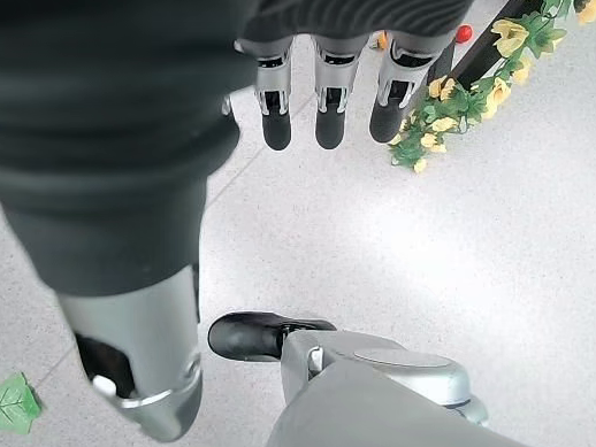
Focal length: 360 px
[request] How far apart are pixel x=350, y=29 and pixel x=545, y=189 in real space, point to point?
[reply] about 65.4 cm
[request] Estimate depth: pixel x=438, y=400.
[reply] about 26.2 cm
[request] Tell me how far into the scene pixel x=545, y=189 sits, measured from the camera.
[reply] about 61.6 cm
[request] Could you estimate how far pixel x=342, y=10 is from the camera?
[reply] about 8.5 cm
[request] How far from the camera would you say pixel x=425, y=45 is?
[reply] about 11.8 cm
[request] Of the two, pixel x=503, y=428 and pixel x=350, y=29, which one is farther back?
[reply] pixel x=503, y=428
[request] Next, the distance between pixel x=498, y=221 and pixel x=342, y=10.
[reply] about 59.6 cm
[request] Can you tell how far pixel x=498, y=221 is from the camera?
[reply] about 59.4 cm
